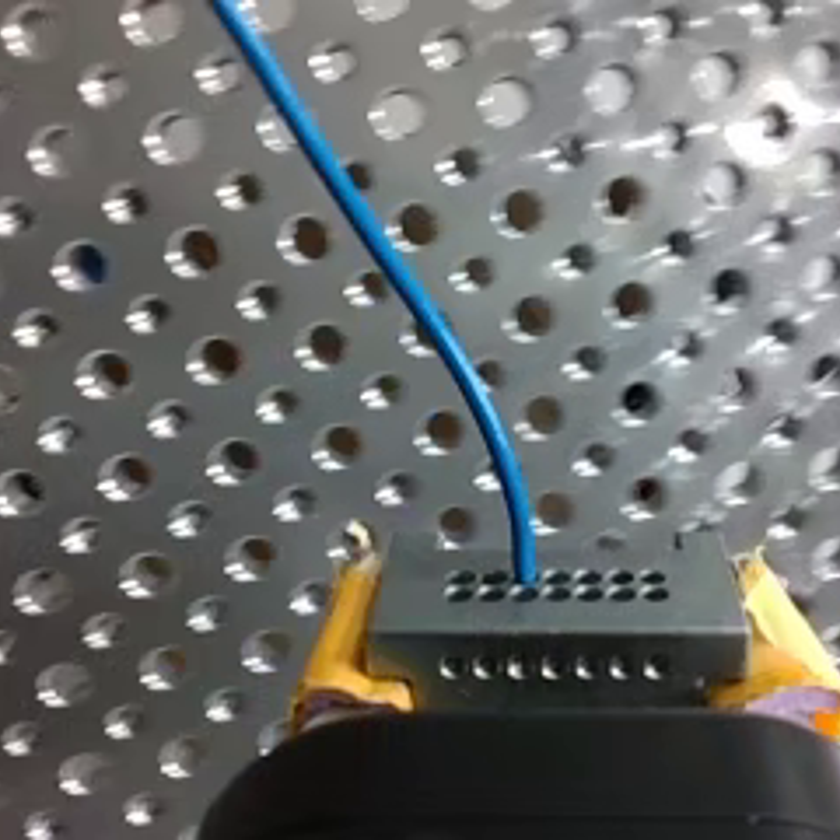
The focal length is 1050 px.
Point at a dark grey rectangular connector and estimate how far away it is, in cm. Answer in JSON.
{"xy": [621, 635], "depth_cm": 11.9}
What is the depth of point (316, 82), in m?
0.190
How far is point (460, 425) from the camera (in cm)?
21.1
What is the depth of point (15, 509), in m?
0.203
